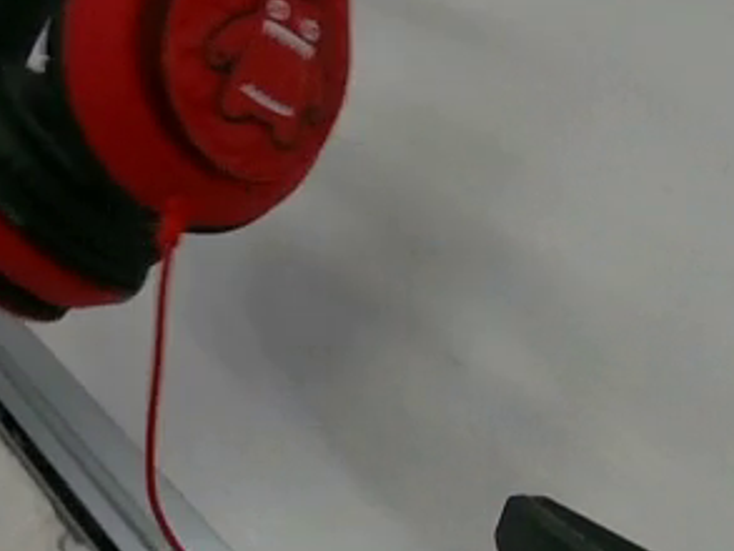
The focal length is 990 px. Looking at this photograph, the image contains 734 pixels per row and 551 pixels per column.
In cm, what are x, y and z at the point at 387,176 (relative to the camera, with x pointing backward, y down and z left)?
(-45.7, -4.4, -0.8)

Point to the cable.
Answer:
[151,424]

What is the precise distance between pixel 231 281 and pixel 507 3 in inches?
7.16

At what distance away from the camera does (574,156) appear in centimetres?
42.6

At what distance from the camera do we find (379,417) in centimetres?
39.7

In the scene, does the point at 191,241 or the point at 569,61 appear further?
the point at 191,241

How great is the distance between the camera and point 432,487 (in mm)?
374

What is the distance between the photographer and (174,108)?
24.1 centimetres

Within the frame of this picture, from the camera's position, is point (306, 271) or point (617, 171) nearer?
point (617, 171)

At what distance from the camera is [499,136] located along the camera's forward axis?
44.5cm

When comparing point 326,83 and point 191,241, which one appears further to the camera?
point 191,241

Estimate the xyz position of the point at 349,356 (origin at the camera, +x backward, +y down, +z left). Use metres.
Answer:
(-0.416, 0.034, 0.008)

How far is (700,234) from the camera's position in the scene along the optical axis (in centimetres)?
38.8

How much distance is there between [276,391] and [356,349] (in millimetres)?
39

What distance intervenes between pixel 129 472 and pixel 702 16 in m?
0.31

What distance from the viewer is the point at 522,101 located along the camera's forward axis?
0.45m

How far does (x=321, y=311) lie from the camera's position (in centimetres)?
43.2

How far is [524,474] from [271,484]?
102 mm
